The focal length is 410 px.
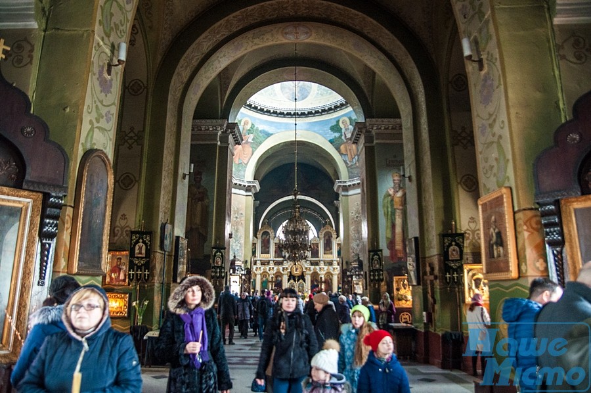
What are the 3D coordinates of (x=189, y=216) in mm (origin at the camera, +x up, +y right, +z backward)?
(-649, -3437, -13281)

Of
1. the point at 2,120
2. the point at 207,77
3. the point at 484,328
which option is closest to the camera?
the point at 2,120

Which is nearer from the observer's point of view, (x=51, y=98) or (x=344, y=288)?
(x=51, y=98)

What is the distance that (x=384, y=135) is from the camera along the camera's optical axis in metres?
13.4

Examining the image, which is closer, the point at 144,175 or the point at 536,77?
the point at 536,77

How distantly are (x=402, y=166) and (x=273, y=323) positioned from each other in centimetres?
946

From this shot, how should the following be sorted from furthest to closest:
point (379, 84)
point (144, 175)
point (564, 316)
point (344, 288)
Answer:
point (344, 288), point (379, 84), point (144, 175), point (564, 316)

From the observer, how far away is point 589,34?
495 cm

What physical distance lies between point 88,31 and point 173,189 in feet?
16.0

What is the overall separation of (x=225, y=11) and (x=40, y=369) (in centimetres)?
942

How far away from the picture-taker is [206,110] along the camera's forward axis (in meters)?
14.1

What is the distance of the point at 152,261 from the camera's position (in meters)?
8.39

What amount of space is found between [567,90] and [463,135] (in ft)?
13.5

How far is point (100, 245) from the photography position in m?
5.01

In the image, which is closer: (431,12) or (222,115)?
(431,12)

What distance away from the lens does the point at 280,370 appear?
370 cm

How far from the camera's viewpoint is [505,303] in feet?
10.1

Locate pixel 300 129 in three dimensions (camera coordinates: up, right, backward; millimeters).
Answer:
(4286, 314, -26094)

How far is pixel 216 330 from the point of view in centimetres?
353

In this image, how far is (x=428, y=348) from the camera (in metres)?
8.74

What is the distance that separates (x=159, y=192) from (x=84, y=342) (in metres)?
6.90

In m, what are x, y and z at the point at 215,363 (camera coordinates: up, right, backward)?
(-1.41, -0.68, -3.47)

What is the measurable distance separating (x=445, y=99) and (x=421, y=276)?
3.90m
